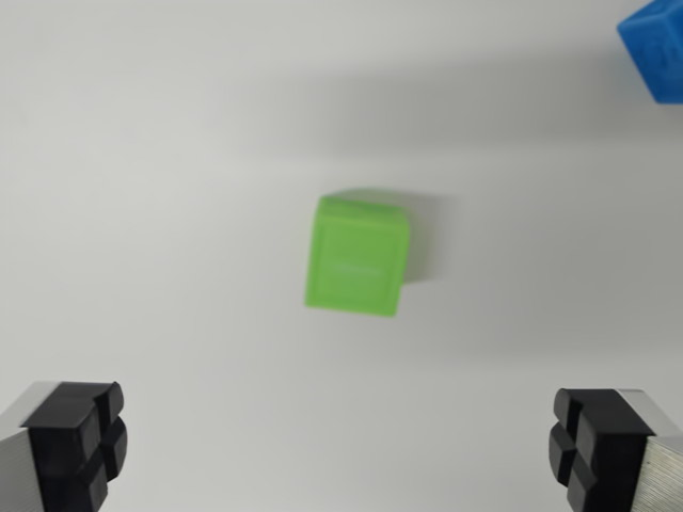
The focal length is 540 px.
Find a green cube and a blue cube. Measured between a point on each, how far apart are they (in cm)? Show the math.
Green cube: at (361, 239), depth ≈ 29.7 cm
Blue cube: at (651, 34), depth ≈ 28.5 cm
Gap in the image plane ≈ 18.6 cm
Depth gap = 29.7 − 28.5 = 1.2 cm
Straight-line distance = √(gap in the image plane² + depth gap²) = √(18.6² + 1.2²) = 18.6 cm
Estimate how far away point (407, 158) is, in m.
0.337
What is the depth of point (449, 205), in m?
0.345
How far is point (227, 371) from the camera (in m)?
0.380
